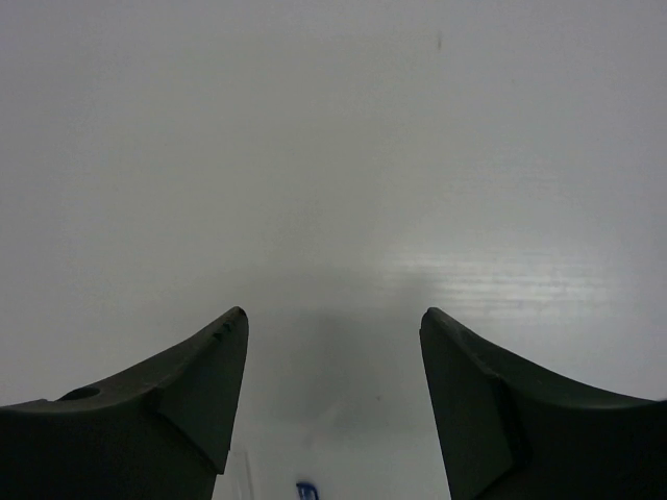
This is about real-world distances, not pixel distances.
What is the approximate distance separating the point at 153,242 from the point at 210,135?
9.1 centimetres

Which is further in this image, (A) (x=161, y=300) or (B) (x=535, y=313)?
(A) (x=161, y=300)

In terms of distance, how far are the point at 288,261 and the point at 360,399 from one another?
0.10 m

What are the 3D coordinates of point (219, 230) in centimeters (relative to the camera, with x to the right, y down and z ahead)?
(-8.7, -1.6, 29.8)

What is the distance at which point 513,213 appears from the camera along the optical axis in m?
0.26

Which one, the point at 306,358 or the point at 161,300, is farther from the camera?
the point at 161,300

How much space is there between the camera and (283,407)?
0.904 feet

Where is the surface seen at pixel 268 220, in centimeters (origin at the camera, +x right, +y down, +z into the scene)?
(-5.0, -2.3, 29.2)

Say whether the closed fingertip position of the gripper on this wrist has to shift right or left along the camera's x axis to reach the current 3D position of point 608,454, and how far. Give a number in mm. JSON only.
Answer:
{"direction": "right", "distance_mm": 36}

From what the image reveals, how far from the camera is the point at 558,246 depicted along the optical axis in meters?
0.26

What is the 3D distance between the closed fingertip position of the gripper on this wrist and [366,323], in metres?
0.13

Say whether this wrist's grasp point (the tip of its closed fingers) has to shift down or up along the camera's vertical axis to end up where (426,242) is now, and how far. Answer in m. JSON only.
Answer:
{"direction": "up", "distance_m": 0.030}

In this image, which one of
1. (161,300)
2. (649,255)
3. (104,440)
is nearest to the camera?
(104,440)

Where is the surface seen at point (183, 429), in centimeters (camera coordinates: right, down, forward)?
(-3.3, 3.7, 8.6)

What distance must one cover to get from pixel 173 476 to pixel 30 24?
430mm

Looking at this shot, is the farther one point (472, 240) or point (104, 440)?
point (472, 240)

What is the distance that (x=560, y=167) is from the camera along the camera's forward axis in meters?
0.26

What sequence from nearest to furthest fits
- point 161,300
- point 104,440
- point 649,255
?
point 104,440
point 649,255
point 161,300

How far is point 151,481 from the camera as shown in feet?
0.24

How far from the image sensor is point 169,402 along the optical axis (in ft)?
0.26

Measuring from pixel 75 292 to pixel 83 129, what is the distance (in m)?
0.13

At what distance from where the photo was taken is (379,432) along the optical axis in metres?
0.26

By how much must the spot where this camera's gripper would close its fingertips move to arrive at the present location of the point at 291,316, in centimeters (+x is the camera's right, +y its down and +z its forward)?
(-3.1, 2.0, 13.3)

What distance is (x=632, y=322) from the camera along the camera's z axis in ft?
0.80

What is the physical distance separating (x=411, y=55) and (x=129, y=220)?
0.24 metres

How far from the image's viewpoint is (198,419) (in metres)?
0.10

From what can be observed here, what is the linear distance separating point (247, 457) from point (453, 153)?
24.8cm
